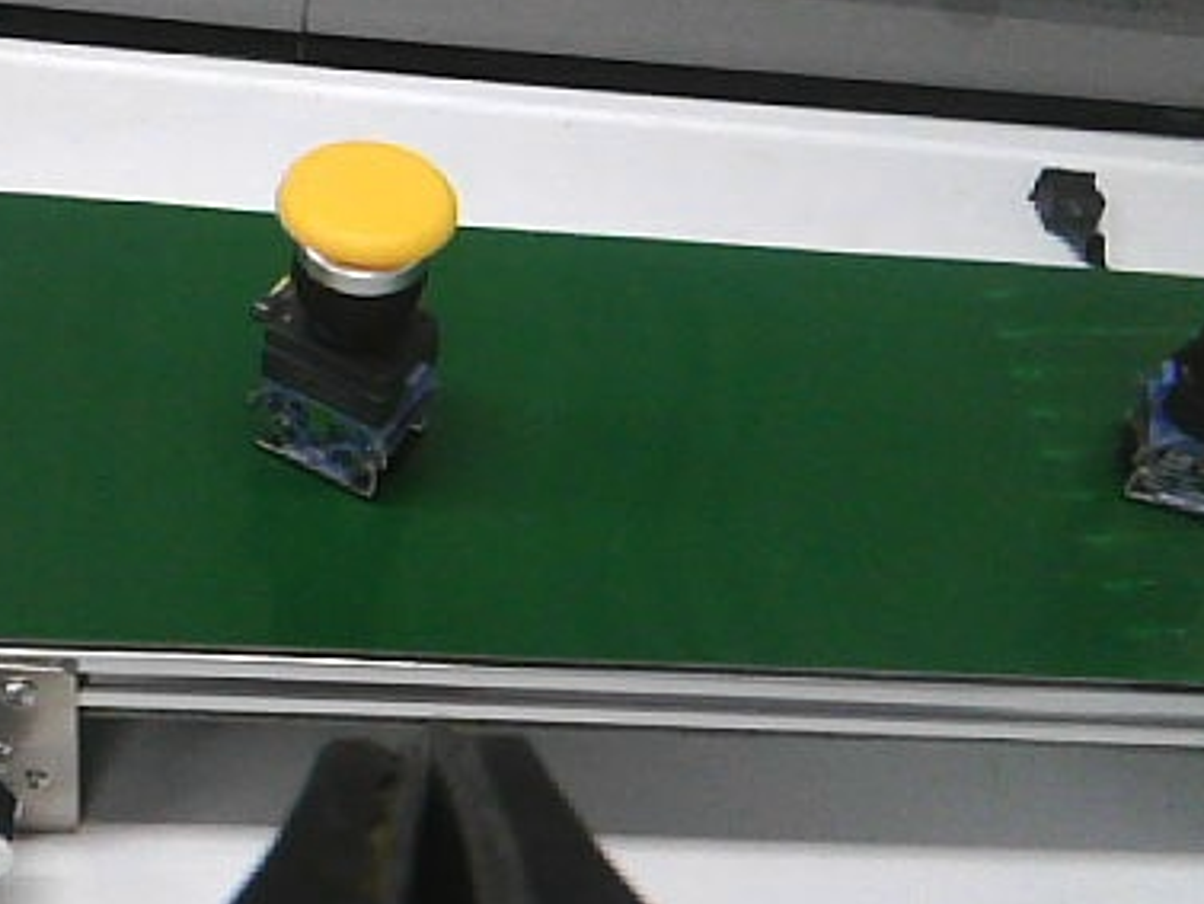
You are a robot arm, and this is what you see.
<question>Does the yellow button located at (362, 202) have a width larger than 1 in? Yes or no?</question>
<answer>yes</answer>
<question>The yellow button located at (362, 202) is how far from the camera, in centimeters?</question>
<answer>About 32.4 cm from the camera.</answer>
